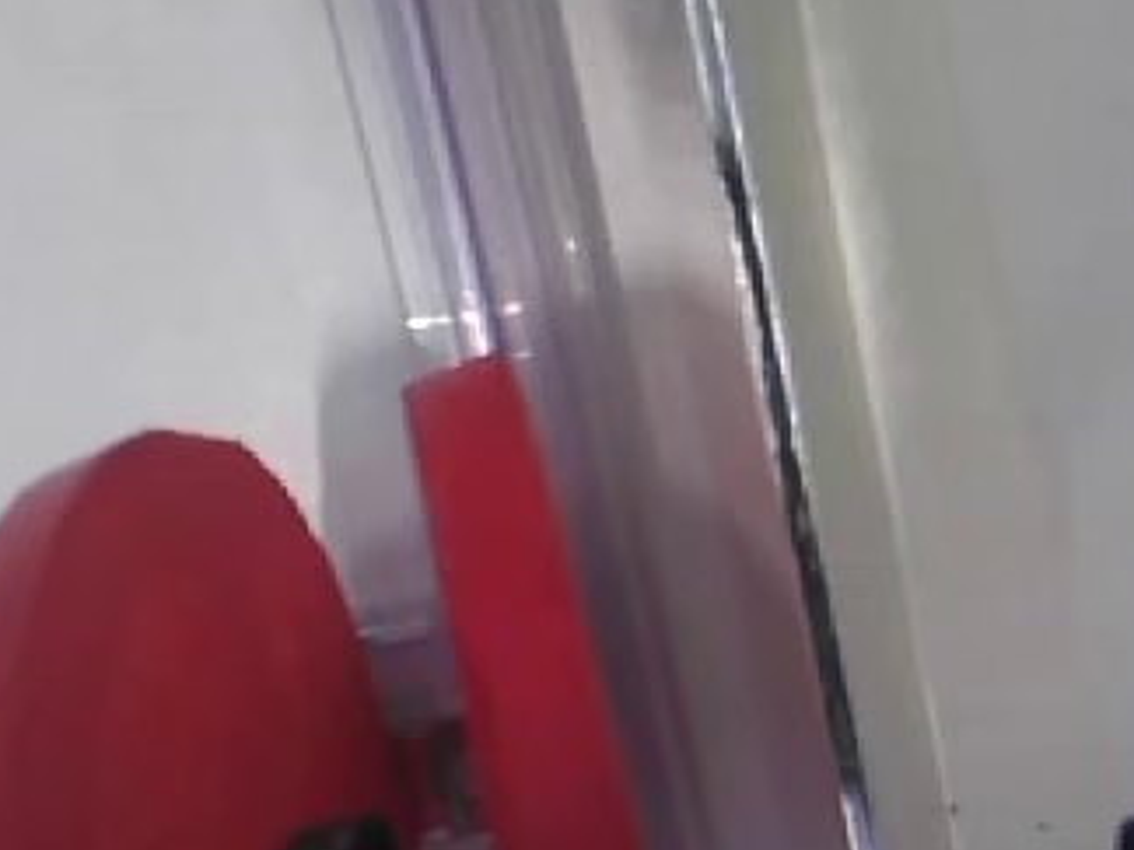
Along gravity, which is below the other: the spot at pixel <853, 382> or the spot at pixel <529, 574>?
spot at pixel <853, 382>
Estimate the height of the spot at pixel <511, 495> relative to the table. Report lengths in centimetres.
6.4
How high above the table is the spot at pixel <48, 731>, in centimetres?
7.4
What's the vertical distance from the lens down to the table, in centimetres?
17.5
